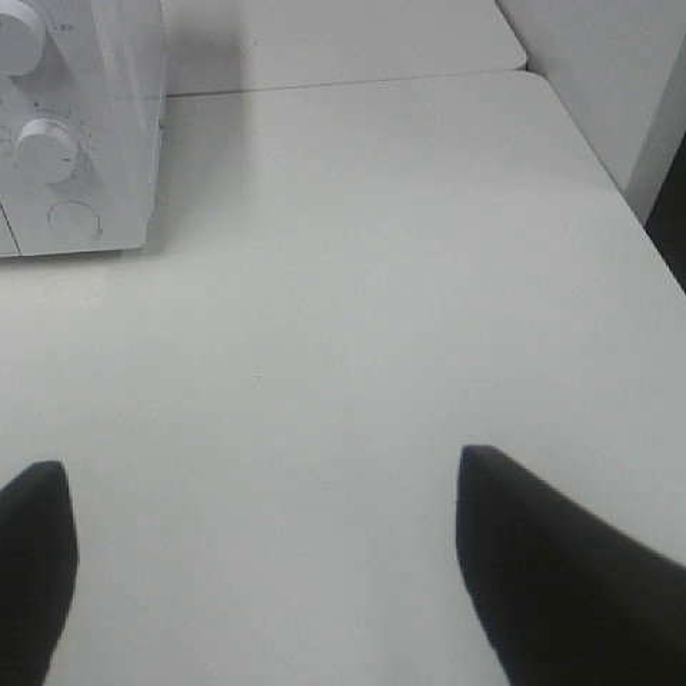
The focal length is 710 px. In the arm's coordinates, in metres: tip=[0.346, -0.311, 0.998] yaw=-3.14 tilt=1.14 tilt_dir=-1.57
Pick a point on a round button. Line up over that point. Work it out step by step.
Round button: at (9, 32)
Going straight down, the gripper lands: below the image
Gap right in the image ≈ -0.121 m
Gap up in the image ≈ 0.308 m
Image right, in the arm's axes = (cos(yaw), sin(yaw)) = (cos(-3.14), sin(-3.14)) = (-1.000, -0.002)
Image up, in the arm's axes = (-sin(yaw), cos(yaw)) = (0.002, -1.000)
Move = gap right × image right + gap up × image up = -0.121 × (-1.000, -0.002) + 0.308 × (0.002, -1.000) = (0.122, -0.308) m
Target = tip + move = (0.346, -0.311) + (0.122, -0.308) = (0.468, -0.619) m
Length of the move = √(0.122² + (-0.308)²) = 0.331 m
Lined up before the move (within 0.02 m)? 0.331 ≥ 0.02, so no
